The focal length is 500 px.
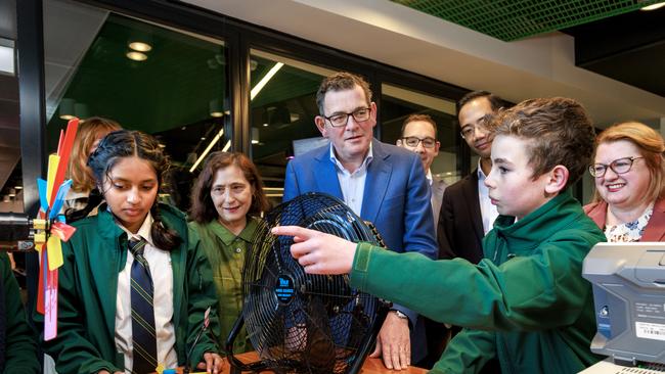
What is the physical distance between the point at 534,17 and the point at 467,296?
334cm

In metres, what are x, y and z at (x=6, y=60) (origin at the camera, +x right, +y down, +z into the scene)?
(-1.55, -0.60, 2.38)

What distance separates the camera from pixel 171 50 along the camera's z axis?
122 inches

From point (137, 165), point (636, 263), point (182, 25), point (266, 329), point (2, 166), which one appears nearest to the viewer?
point (636, 263)

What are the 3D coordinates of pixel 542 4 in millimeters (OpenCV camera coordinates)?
(1441, -1252, 3430)

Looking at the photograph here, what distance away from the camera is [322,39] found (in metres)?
3.48

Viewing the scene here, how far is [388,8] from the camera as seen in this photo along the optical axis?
10.9 feet

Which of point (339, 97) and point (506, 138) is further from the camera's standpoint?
point (339, 97)

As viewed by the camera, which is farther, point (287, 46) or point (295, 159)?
point (287, 46)

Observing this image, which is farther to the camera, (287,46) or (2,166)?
(287,46)

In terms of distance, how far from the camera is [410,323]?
1233mm

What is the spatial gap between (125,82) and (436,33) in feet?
7.02

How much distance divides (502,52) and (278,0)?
81.6 inches

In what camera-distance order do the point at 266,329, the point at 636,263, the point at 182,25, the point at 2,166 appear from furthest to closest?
the point at 182,25 → the point at 2,166 → the point at 266,329 → the point at 636,263

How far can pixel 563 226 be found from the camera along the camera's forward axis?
1061 mm

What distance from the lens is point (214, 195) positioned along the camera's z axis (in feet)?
6.93

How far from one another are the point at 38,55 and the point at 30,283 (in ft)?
3.57

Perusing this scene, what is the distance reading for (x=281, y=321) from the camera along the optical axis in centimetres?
99

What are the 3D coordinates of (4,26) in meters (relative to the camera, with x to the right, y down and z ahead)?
(-1.58, -0.78, 2.41)

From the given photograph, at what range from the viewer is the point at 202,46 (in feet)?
10.4

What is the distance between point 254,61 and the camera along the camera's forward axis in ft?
11.0

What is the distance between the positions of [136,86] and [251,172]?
1212mm

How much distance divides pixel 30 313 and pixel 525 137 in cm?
224
